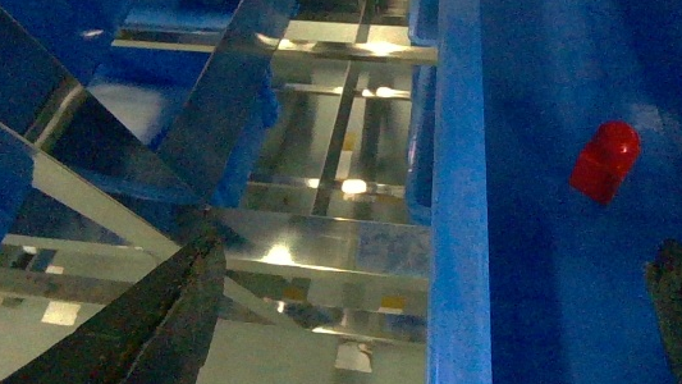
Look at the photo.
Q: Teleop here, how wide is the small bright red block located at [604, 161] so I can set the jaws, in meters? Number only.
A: 0.030
